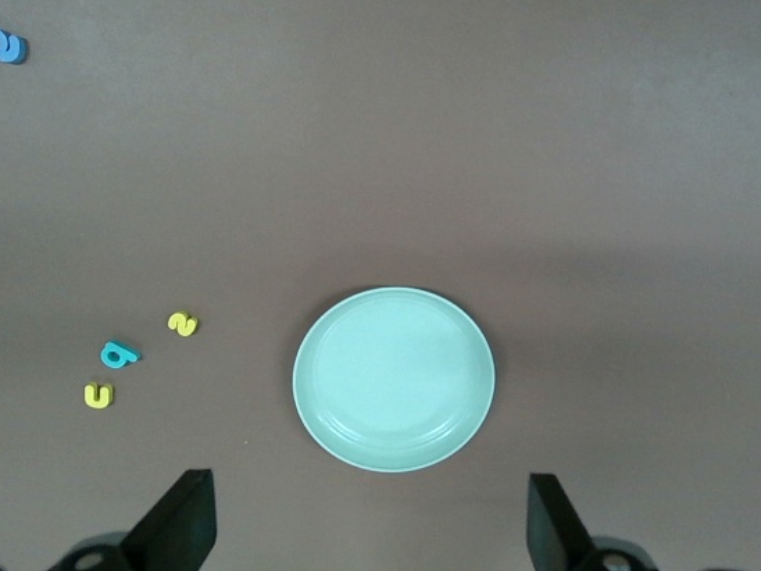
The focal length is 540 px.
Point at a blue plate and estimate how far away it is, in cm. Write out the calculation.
Pixel: (395, 370)
Edges: (293, 379), (493, 379)
Apparent span = 493 − 293 = 200 px
Physical span ≈ 19.6 cm
Depth = focal length × physical span ÷ apparent span = 540 × 19.6 ÷ 200 = 52.9 cm
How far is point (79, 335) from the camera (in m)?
0.518
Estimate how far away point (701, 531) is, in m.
0.625
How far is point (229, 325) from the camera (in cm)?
52.5
